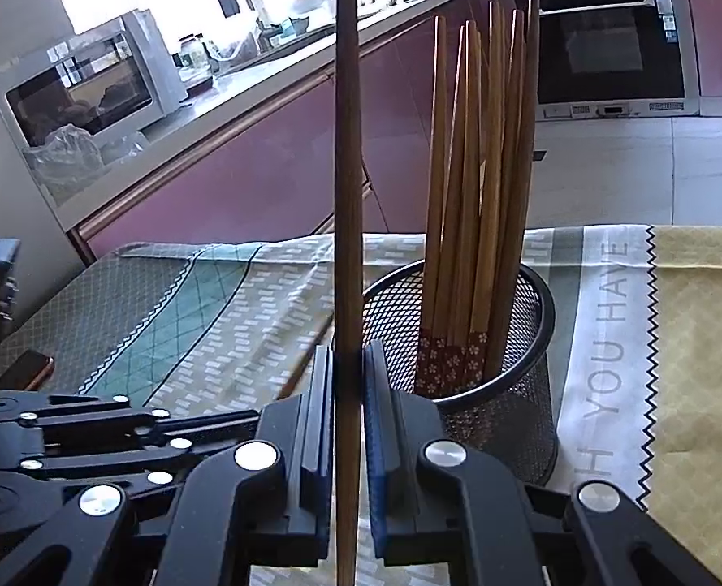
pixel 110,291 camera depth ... 53.1cm
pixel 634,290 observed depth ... 28.0cm
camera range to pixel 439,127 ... 20.7cm
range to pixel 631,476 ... 19.8cm
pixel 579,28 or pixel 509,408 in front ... Pixel 509,408
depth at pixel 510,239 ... 19.3cm
